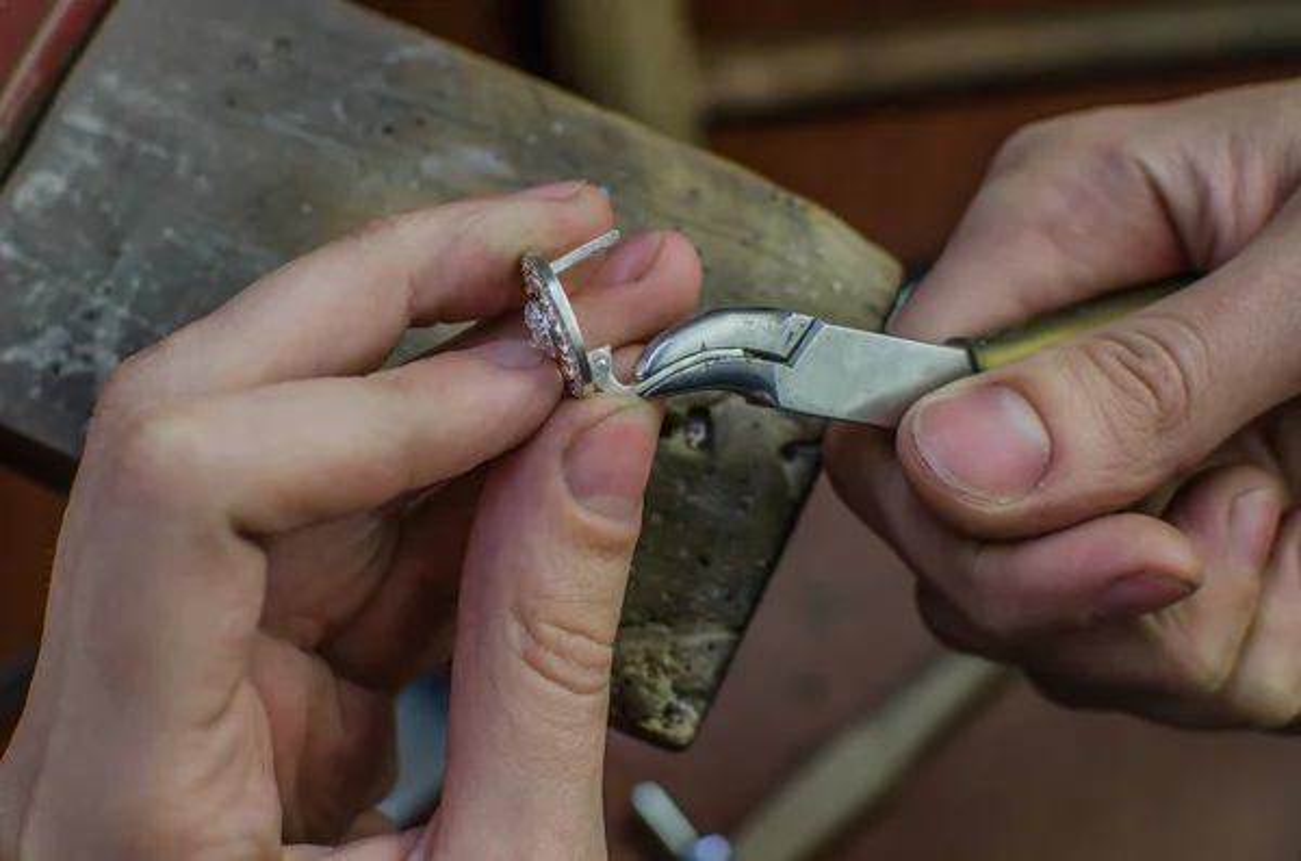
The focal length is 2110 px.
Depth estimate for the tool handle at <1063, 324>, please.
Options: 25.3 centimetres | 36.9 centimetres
25.3 centimetres
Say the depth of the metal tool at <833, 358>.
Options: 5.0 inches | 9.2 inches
9.2 inches
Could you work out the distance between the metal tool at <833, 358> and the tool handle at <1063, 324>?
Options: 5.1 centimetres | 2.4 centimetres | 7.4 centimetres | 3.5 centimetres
3.5 centimetres
